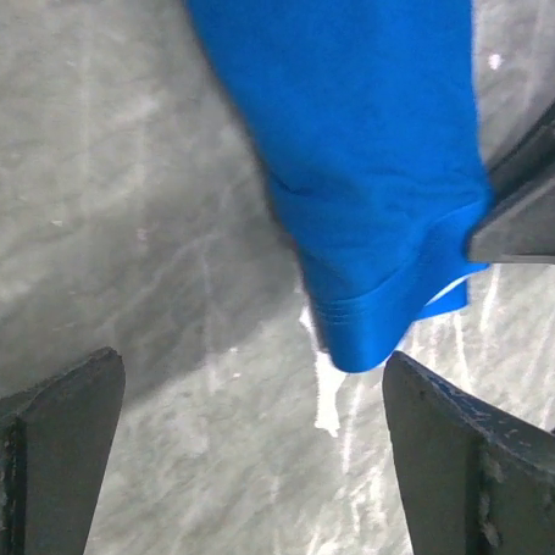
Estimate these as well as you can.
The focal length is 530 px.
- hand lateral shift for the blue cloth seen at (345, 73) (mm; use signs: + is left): -26
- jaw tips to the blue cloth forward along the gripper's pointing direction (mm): 59
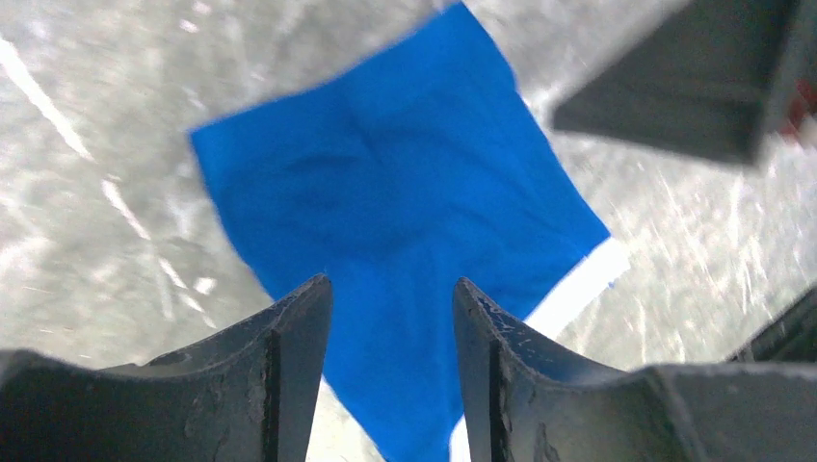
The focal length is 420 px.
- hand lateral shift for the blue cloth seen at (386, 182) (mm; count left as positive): 6
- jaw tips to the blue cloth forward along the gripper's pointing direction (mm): 80
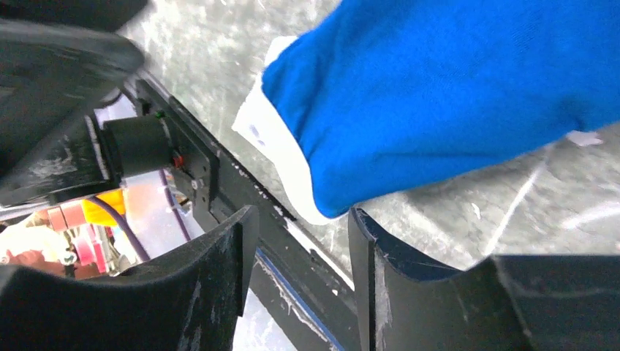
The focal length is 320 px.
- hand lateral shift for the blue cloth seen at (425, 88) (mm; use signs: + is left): -46
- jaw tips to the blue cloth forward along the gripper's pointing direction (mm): 16
